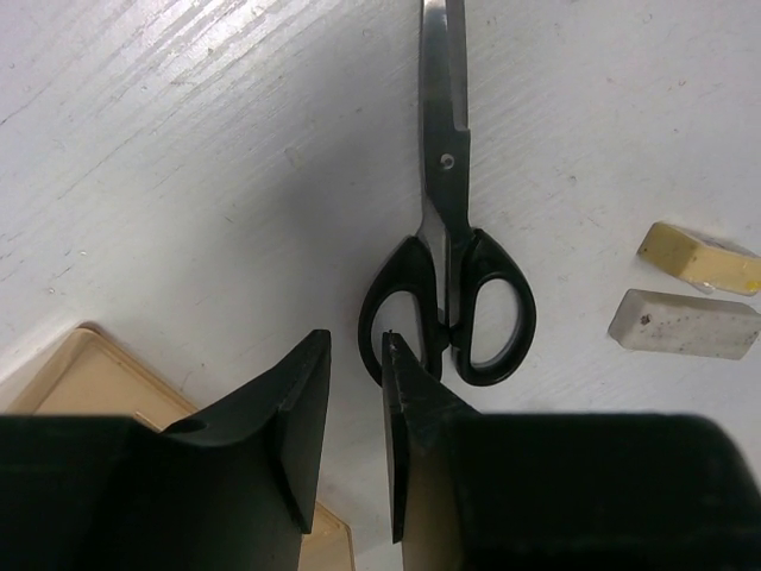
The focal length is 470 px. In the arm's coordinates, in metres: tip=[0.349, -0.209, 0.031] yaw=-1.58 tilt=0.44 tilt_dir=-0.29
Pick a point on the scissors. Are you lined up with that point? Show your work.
Scissors: pixel (477, 261)
Where the gripper would land: (349, 313)
Offset right in the picture ≈ 0.043 m
Offset up in the picture ≈ 0.021 m
Picture right, in the arm's axes = (cos(yaw), sin(yaw)) = (cos(-1.58), sin(-1.58)) = (-0.009, -1.000)
Picture up, in the arm's axes = (-sin(yaw), cos(yaw)) = (1.000, -0.009)
Move = offset right × picture right + offset up × picture up = 0.043 × (-0.009, -1.000) + 0.021 × (1.000, -0.009) = (0.021, -0.043) m
Target = tip + move = (0.349, -0.209) + (0.021, -0.043) = (0.370, -0.252) m
Distance to move = √(0.021² + (-0.043)²) = 0.048 m
Lined up (within 0.02 m)? 0.048 ≥ 0.02, so no
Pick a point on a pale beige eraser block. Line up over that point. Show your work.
Pale beige eraser block: pixel (651, 321)
Where the gripper would land: (349, 313)
Offset right in the picture ≈ 0.109 m
Offset up in the picture ≈ -0.004 m
Picture right, in the arm's axes = (cos(yaw), sin(yaw)) = (cos(-1.58), sin(-1.58)) = (-0.009, -1.000)
Picture up, in the arm's axes = (-sin(yaw), cos(yaw)) = (1.000, -0.009)
Move = offset right × picture right + offset up × picture up = 0.109 × (-0.009, -1.000) + (-0.004) × (1.000, -0.009) = (-0.005, -0.109) m
Target = tip + move = (0.349, -0.209) + (-0.005, -0.109) = (0.344, -0.318) m
Distance to move = √((-0.005)² + (-0.109)²) = 0.109 m
Lined up to begin with (within 0.02 m)? 0.109 ≥ 0.02, so no
